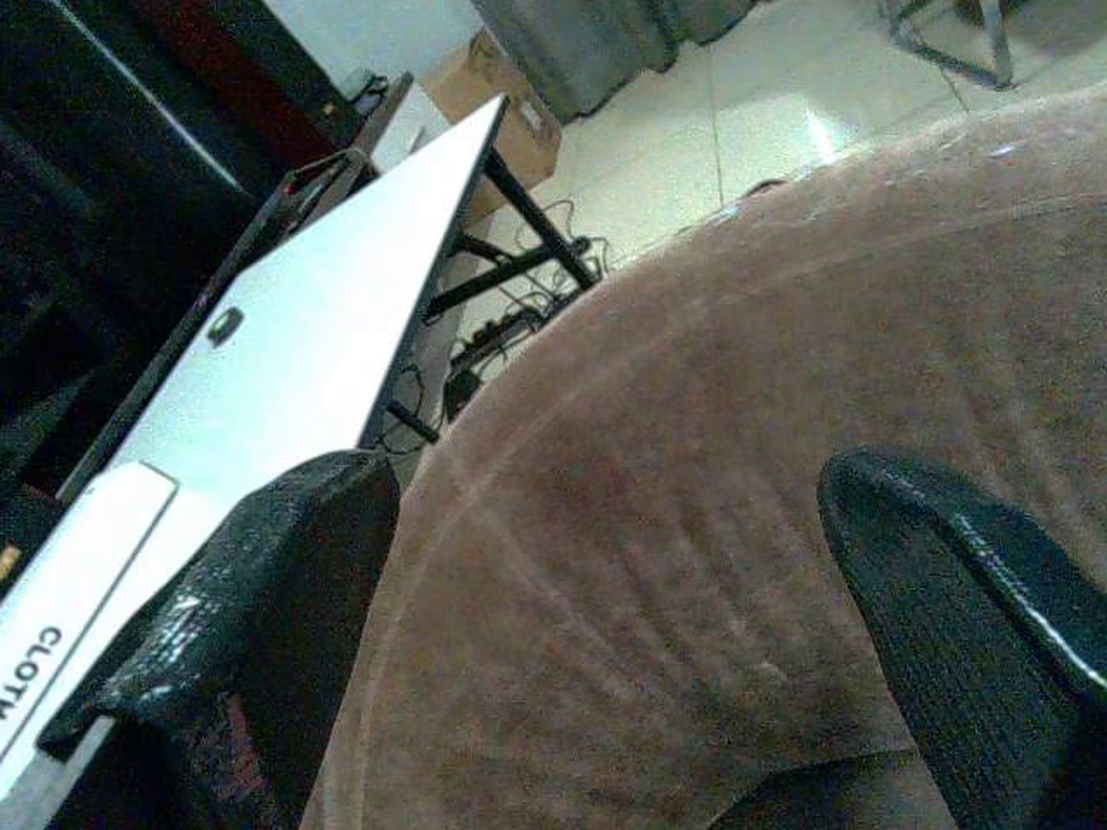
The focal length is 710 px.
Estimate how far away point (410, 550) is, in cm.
48.9
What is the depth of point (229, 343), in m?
1.088
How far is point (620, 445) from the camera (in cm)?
43.3
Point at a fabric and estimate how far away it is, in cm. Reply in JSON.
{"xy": [616, 638], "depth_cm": 47.1}
